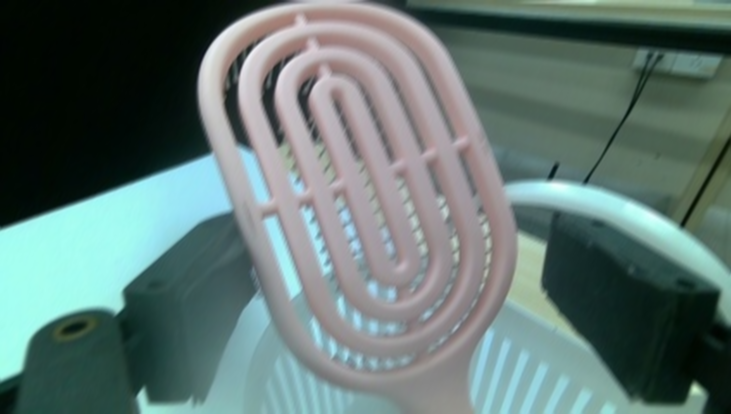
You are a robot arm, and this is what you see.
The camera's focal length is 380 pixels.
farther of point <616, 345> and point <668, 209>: Point <668, 209>.
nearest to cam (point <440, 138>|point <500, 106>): Point <440, 138>.
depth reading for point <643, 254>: 7.2 centimeters.
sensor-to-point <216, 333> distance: 7.4 centimeters.
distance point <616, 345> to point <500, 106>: 139.7 centimeters.
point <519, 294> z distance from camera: 27.0 centimeters.
